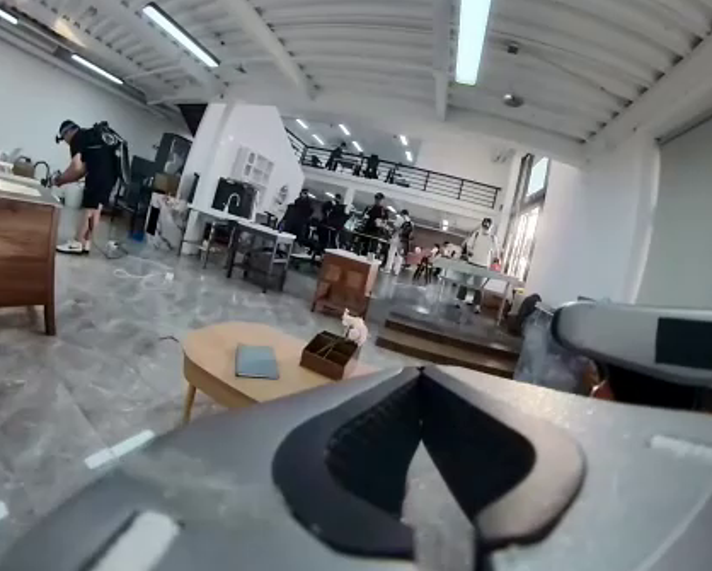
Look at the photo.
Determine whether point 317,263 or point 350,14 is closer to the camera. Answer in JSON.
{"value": "point 350,14"}

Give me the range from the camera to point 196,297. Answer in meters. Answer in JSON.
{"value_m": 2.53}

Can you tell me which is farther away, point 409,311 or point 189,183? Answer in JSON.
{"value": "point 189,183"}

